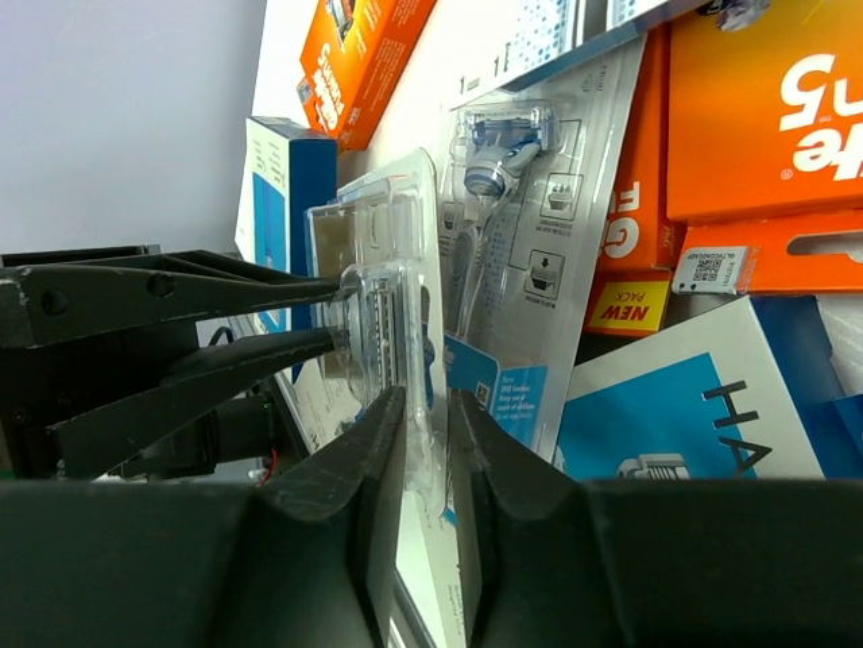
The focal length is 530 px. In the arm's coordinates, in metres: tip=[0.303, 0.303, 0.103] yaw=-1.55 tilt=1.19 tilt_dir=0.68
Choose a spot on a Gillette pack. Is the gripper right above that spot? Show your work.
Gillette pack: pixel (732, 392)
Where the gripper would land: (570, 373)
Error right in the picture: about 0.054 m
Error up in the picture: about 0.001 m
Picture right, in the arm's axes = (cos(yaw), sin(yaw)) = (cos(-1.55), sin(-1.55)) = (0.021, -1.000)
Picture up, in the arm's axes = (-sin(yaw), cos(yaw)) = (1.000, 0.021)
Move = error right * picture right + error up * picture up = 0.054 * (0.021, -1.000) + 0.001 * (1.000, 0.021) = (0.002, -0.054) m
Target = tip + move = (0.303, 0.303) + (0.002, -0.054) = (0.305, 0.249) m
Length of the move = sqrt(0.002^2 + (-0.054)^2) = 0.054 m
Lined up (within 0.02 m)? 0.054 >= 0.02, so no
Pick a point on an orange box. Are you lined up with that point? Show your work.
Orange box: pixel (360, 41)
Where the gripper would land: (570, 373)
Error right in the picture: about -0.177 m
Error up in the picture: about 0.185 m
Picture right, in the arm's axes = (cos(yaw), sin(yaw)) = (cos(-1.55), sin(-1.55)) = (0.021, -1.000)
Picture up, in the arm's axes = (-sin(yaw), cos(yaw)) = (1.000, 0.021)
Move = error right * picture right + error up * picture up = -0.177 * (0.021, -1.000) + 0.185 * (1.000, 0.021) = (0.181, 0.181) m
Target = tip + move = (0.303, 0.303) + (0.181, 0.181) = (0.484, 0.484) m
Length of the move = sqrt(0.181^2 + 0.181^2) = 0.256 m
Lined up (within 0.02 m)? 0.256 >= 0.02, so no
